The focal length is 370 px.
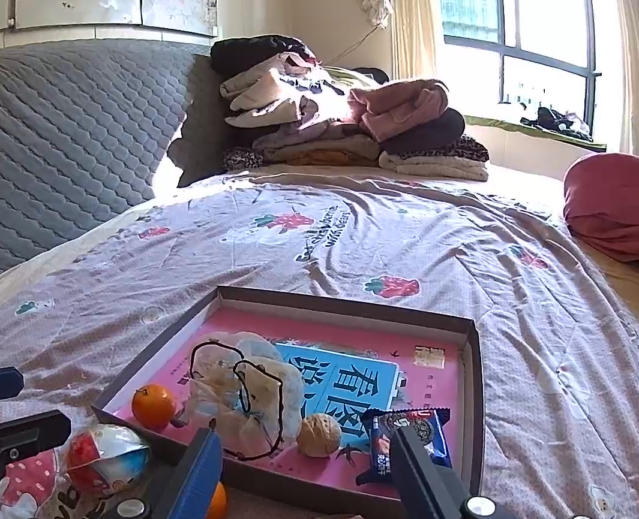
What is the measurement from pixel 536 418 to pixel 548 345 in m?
0.122

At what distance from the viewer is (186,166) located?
1218 millimetres

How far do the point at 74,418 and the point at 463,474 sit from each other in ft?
1.121

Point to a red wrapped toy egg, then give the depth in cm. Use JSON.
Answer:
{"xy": [107, 459], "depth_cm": 18.4}

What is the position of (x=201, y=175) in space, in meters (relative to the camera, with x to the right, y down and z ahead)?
(-0.420, -0.320, 1.282)

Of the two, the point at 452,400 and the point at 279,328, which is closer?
the point at 452,400

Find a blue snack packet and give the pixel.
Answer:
(381,439)

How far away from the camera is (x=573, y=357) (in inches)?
13.17

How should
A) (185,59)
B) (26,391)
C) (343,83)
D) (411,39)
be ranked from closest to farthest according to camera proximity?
1. (26,391)
2. (185,59)
3. (343,83)
4. (411,39)

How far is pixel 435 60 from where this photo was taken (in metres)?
2.234

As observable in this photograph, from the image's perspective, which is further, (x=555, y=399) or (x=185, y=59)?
(x=185, y=59)

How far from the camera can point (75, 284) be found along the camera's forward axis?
0.514 metres

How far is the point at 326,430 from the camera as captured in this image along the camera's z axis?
0.230m

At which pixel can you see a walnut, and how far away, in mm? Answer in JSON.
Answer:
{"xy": [320, 435], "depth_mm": 227}

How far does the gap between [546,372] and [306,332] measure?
0.840 ft

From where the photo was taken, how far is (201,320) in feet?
1.339

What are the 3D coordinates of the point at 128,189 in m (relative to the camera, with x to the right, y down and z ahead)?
(-0.552, -0.231, 0.973)

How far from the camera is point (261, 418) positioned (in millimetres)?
241

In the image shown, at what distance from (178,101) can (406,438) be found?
1.361 metres

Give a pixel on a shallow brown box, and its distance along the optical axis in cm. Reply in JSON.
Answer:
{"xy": [477, 401], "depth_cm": 25.6}

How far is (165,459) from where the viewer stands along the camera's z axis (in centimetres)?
22.6
